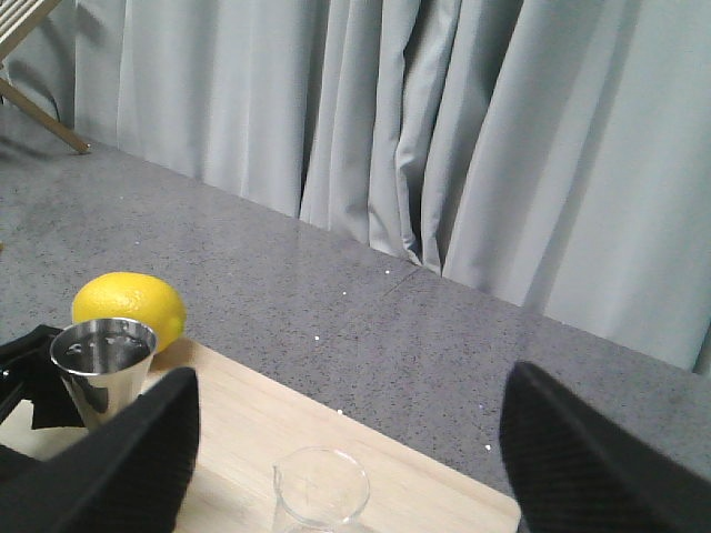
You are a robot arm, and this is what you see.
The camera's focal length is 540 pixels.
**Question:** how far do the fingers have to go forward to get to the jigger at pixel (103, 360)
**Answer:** 143 millimeters

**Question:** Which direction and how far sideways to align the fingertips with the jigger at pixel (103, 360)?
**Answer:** 127 millimeters left

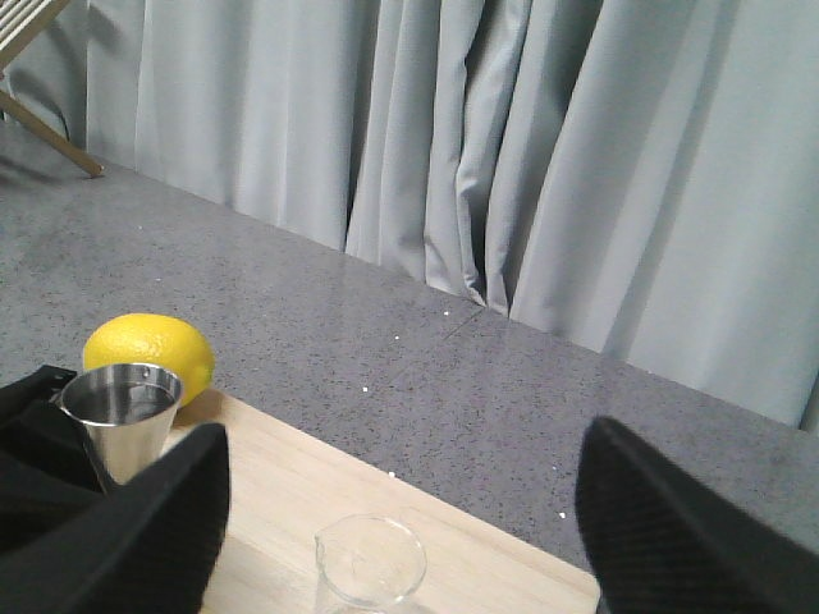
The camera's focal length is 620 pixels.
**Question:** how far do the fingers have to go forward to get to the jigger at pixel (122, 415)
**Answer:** 143 millimeters

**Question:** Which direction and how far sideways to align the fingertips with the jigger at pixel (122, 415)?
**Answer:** 126 millimeters left

